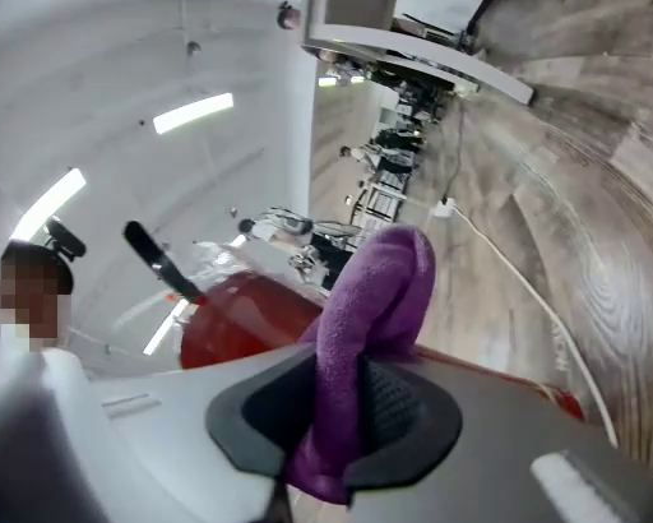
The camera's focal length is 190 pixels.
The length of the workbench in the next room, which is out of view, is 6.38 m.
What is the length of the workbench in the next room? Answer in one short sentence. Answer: The workbench in the next room is 6.38 m long.
How much distance separates the camera from the purple cloth located at [375, 299]? Answer: 0.09 meters
Distance of the spot at pixel [459, 202] from the lens? Answer: 0.69 meters
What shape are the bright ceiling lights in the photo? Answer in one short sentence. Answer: They are long, thin rectangles.
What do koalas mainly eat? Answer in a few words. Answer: Eucalyptus leaves
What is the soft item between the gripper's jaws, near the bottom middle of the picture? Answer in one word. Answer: Cloth
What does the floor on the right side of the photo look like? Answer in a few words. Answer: Grey-brown wood planks
How far into the scene is the spot at pixel [172, 185], counting from the camera? Answer: 2.51 meters
